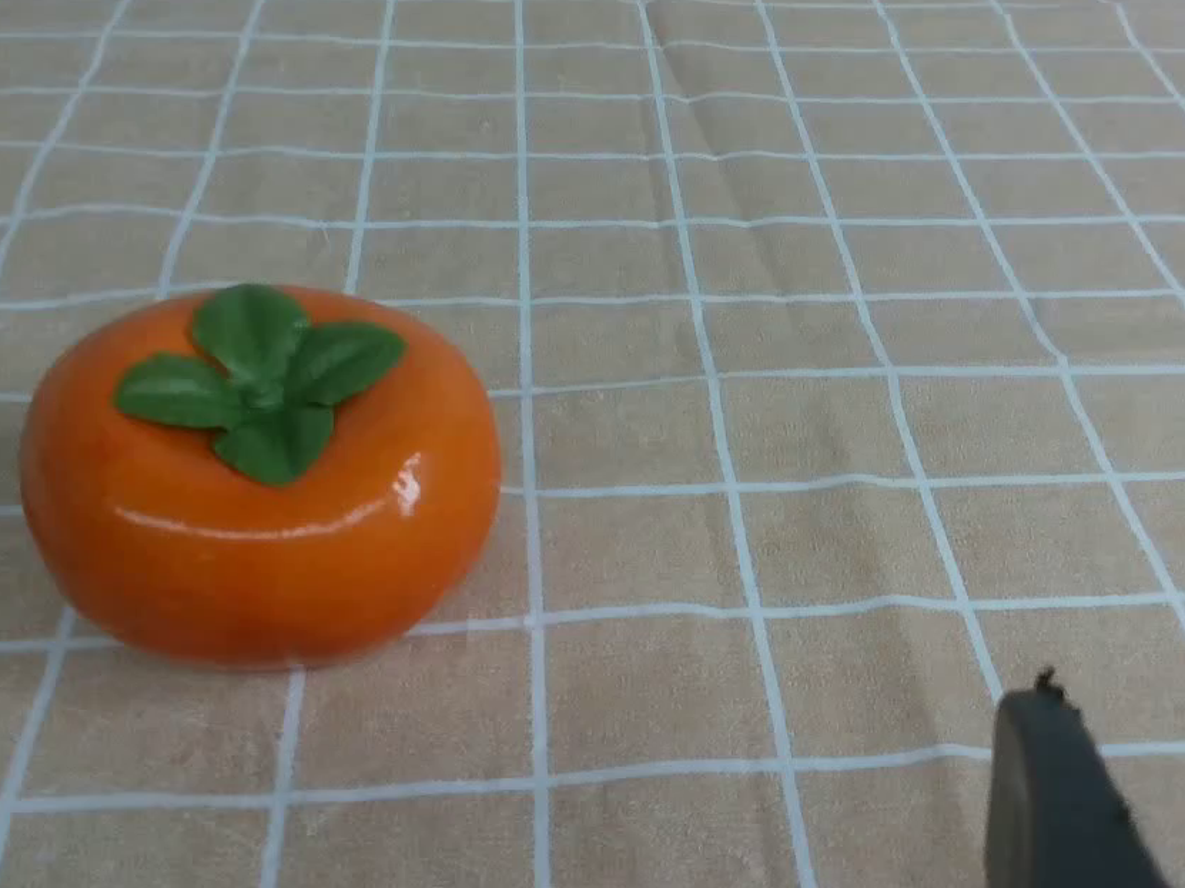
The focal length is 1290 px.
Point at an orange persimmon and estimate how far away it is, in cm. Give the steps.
Pixel: (257, 506)
Edge pixels: (23, 452), (498, 500)
Size in pixels = sqrt((498 - 23)^2 + (500 - 452)^2) = 477 px
Actual size ≈ 8.7 cm
Depth = focal length * actual size / size in pixels = 1290 * 8.7 / 477 = 23.5 cm
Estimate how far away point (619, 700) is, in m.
0.264
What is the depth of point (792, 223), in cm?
40.0
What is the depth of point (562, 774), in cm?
25.0
